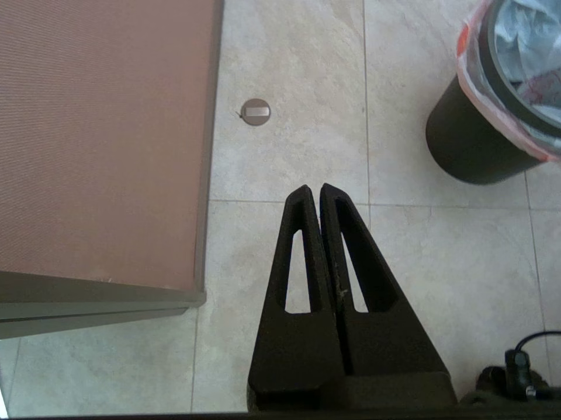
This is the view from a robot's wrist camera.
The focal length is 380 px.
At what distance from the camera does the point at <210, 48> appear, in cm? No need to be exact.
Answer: 71 centimetres
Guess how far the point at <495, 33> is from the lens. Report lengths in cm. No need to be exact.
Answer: 47 centimetres
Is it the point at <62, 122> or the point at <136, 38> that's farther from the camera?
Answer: the point at <136, 38>
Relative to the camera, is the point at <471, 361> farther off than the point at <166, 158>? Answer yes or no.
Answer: yes
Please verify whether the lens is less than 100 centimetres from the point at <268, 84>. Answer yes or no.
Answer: yes
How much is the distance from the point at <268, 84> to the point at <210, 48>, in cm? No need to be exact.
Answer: 13 centimetres
